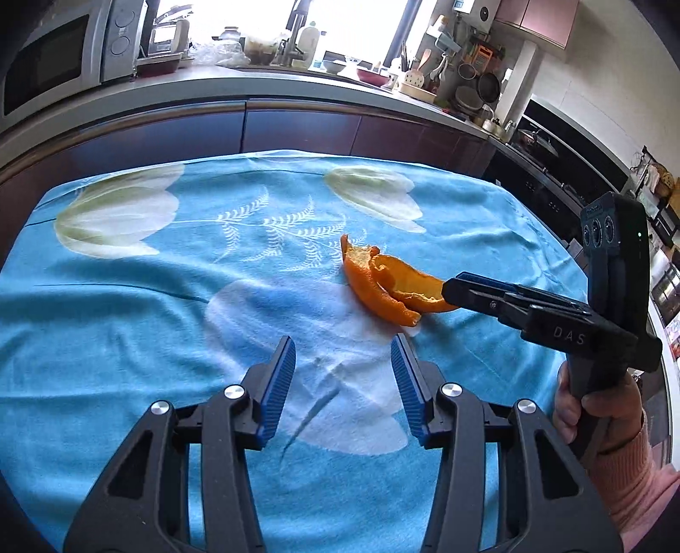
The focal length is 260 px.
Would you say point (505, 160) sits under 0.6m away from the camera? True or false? false
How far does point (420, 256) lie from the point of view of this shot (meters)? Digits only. 0.253
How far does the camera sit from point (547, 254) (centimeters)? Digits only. 37.9
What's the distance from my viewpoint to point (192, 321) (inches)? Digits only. 5.5
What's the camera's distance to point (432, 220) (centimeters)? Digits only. 31.1
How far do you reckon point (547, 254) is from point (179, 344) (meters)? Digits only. 0.544
